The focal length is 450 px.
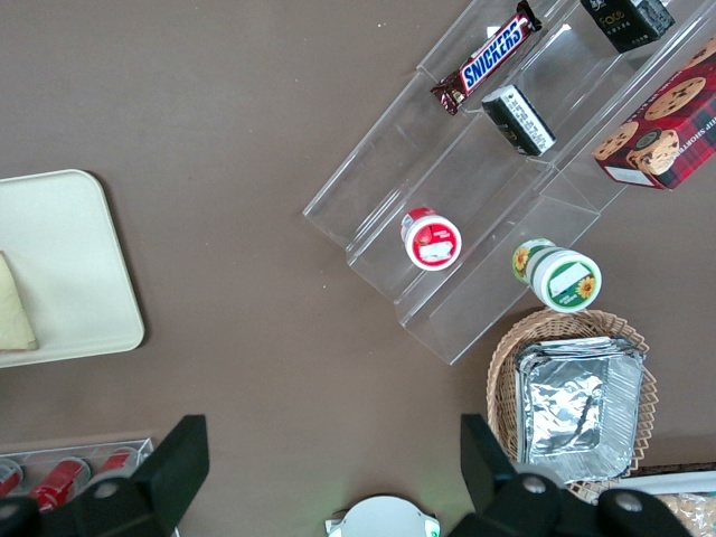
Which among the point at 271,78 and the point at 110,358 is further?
the point at 110,358

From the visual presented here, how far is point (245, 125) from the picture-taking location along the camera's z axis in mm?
549

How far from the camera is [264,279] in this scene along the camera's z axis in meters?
0.606

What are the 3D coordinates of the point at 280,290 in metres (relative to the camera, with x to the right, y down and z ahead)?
(-0.116, 0.035, 0.610)

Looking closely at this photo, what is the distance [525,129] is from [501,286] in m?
0.192

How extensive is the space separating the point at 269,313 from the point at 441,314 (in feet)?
0.778

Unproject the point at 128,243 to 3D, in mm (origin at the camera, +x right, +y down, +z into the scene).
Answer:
(-311, -29, 586)

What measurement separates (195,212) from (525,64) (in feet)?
1.429

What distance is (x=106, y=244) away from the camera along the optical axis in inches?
22.93

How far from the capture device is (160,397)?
65.0 cm

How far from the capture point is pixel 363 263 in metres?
0.589

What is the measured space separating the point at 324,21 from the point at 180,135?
0.726 ft

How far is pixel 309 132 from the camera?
0.554 metres

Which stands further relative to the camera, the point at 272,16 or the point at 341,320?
the point at 341,320

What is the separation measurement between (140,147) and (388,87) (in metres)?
0.315

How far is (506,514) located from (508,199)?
1.753 feet

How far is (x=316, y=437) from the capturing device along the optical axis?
0.679 m

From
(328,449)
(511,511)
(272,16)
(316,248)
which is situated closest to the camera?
(511,511)

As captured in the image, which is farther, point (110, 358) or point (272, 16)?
point (110, 358)

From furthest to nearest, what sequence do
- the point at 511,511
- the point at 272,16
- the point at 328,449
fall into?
the point at 328,449, the point at 272,16, the point at 511,511

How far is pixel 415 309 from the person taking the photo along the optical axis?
55.8 centimetres

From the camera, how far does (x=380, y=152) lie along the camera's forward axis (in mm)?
562

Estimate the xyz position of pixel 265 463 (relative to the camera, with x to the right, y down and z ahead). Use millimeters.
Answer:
(-153, 307, 687)
